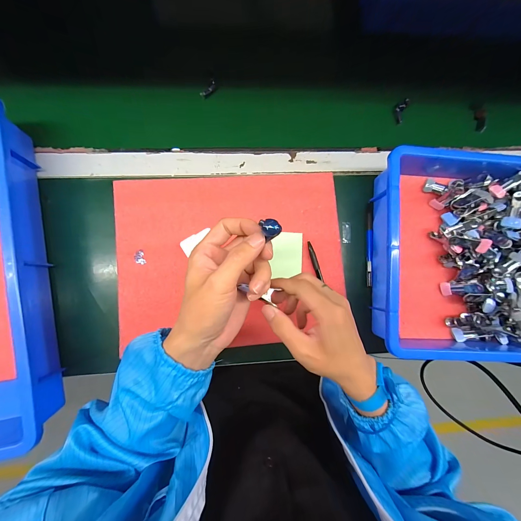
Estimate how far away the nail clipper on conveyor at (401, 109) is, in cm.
43.8
